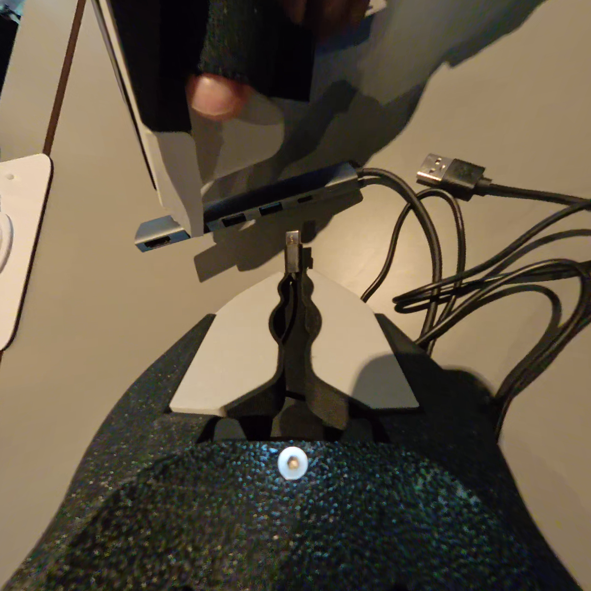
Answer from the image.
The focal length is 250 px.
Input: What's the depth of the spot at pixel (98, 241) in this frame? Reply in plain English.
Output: The spot at pixel (98, 241) has a depth from the camera of 0.232 meters.
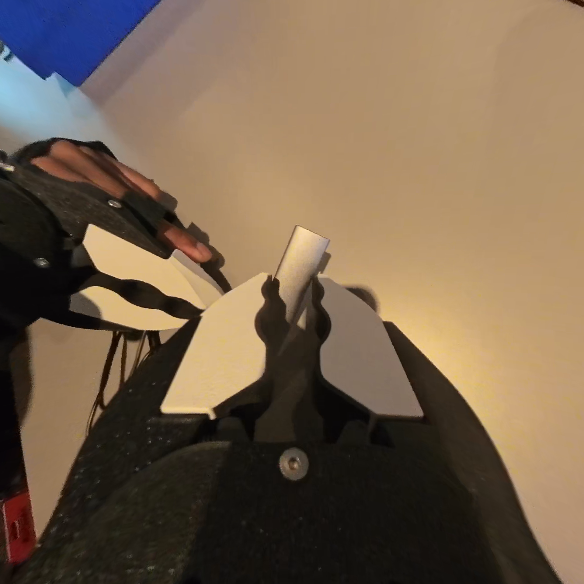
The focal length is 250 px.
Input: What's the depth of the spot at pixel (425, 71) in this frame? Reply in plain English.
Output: The spot at pixel (425, 71) has a depth from the camera of 0.184 meters.
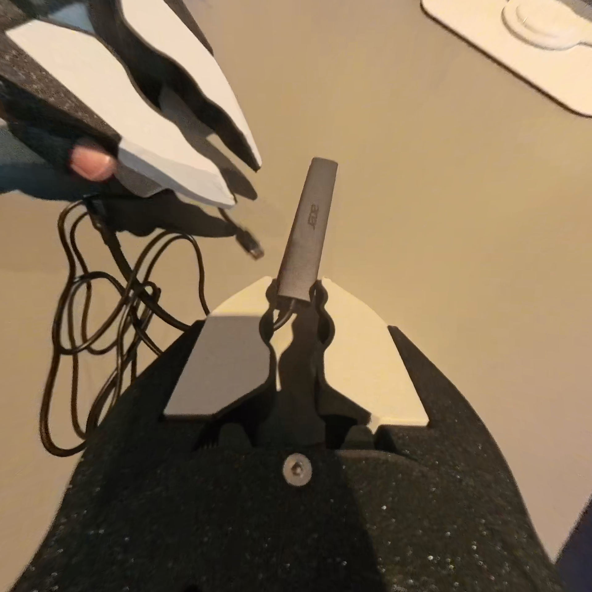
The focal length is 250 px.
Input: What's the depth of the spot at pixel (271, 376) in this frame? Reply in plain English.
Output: The spot at pixel (271, 376) has a depth from the camera of 0.073 meters.
